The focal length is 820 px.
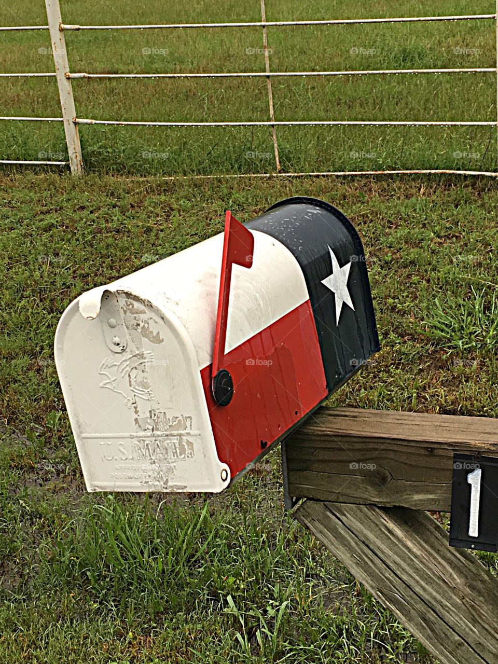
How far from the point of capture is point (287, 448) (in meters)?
1.50

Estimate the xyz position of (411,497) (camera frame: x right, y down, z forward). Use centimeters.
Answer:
(28, 29, 141)

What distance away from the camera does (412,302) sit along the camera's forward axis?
4.30 m

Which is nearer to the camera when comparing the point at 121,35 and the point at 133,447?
the point at 133,447

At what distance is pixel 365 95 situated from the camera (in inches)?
269

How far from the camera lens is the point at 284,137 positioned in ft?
20.4

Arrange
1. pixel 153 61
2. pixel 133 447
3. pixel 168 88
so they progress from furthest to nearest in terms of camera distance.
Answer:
pixel 153 61 → pixel 168 88 → pixel 133 447

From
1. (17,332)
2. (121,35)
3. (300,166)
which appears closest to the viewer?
(17,332)

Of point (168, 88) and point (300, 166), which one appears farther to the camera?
point (168, 88)

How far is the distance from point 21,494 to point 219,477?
7.99 feet

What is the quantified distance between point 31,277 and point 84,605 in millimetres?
2507

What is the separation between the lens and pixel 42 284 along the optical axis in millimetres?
4781

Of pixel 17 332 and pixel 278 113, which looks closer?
pixel 17 332

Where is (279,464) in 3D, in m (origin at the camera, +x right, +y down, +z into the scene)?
(0.13, 0.57, 3.50)

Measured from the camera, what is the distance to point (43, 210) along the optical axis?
219 inches

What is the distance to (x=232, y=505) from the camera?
3.25 metres

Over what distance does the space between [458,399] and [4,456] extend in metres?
2.06

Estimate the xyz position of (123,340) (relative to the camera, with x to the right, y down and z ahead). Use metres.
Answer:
(-0.19, 0.01, 1.22)

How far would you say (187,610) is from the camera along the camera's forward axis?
2779 mm

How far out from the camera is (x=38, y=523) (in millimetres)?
3242

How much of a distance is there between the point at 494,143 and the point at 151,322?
4.93m

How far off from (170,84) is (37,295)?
407 centimetres

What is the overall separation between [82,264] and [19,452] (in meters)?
1.56
